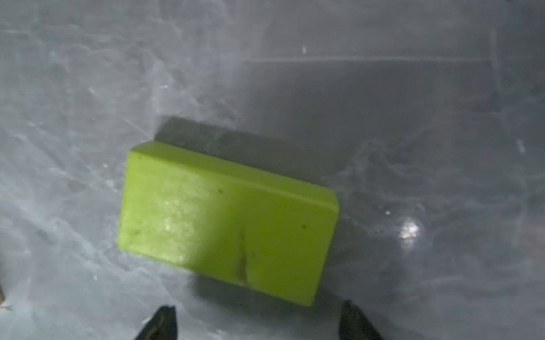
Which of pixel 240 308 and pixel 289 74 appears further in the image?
pixel 240 308

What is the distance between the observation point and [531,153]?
9.1 centimetres

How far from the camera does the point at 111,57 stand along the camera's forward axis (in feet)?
0.29

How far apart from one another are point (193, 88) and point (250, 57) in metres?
0.02

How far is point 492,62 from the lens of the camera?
0.279ft

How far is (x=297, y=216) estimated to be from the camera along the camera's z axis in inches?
3.24

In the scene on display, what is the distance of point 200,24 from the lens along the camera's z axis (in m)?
0.08

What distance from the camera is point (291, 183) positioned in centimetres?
8.9

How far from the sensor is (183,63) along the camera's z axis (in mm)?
87

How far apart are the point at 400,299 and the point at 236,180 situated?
6.6 cm

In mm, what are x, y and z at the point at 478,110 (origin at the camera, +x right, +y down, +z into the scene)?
(56, -16, 88)

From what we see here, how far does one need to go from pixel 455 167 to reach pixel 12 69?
0.14 meters

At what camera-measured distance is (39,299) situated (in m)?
0.11

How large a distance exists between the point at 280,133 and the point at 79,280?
0.300 feet

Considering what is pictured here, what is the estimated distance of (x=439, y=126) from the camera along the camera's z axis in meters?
0.09

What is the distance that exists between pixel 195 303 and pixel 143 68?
0.256 feet

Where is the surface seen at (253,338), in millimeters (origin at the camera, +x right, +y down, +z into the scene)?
(-7, 57, 112)

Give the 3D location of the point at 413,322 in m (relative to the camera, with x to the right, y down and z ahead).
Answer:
(0.045, 0.046, 0.106)

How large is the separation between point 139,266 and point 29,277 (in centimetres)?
4.6

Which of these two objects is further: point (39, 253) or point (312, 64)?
point (39, 253)
